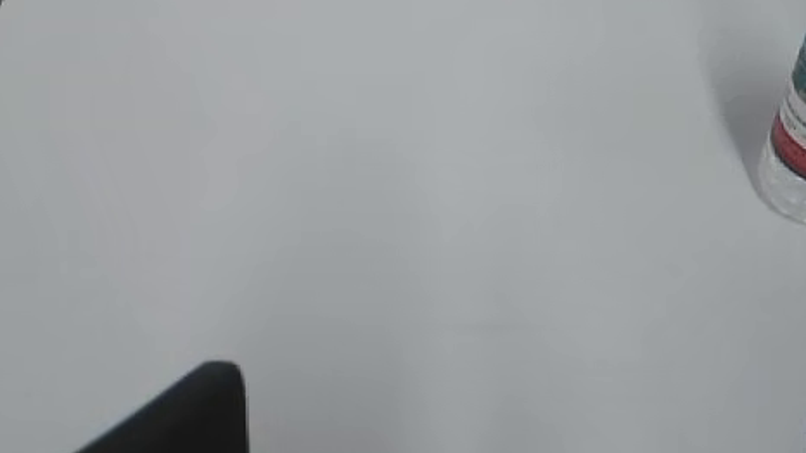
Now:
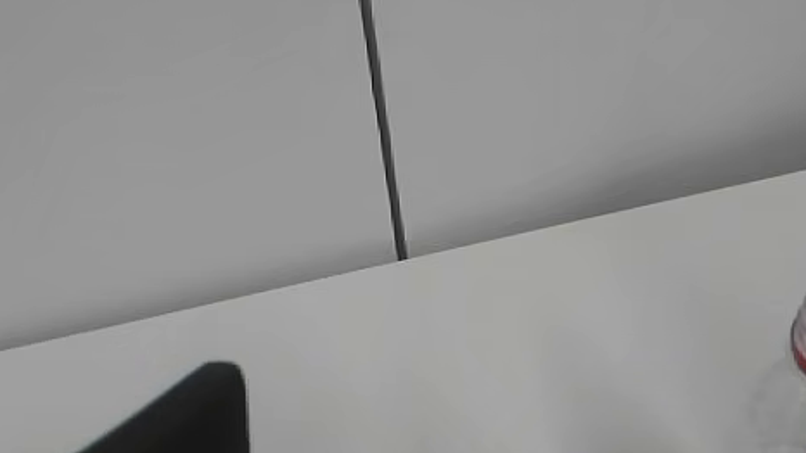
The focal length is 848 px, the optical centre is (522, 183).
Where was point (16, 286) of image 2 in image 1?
out of view
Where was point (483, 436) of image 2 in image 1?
[634, 13]
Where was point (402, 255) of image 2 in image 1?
out of view
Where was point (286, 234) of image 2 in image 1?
out of view
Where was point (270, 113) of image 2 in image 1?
out of view
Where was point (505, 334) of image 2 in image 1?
out of view
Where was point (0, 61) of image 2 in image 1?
out of view
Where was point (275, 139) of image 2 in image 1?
out of view
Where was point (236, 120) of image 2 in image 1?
out of view
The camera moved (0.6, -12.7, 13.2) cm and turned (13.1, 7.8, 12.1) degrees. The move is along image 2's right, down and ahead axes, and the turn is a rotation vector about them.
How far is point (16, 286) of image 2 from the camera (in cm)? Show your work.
Same point in image 1: out of view, so can't triangulate
Depth by eye: about 54.2 cm
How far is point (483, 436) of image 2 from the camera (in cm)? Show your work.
Same point in image 1: (634, 13)
Lens distortion: small
Corrected for the turn = (634, 13) rotated by (-13.1, -7.8, -12.1) degrees = (500, 201)
Parallax in y = 201 - 436 = -235 px
Pixels from centre = 201 - 183 = 18 px
Depth = (focal length * move down - pixels from centre * move ahead) / parallax = (848 * (-12.7) - 18 * 13.2) / (-235) = (-10769.6 - 237.6) / (-235) = -11007.2 / (-235) = 46.8 cm
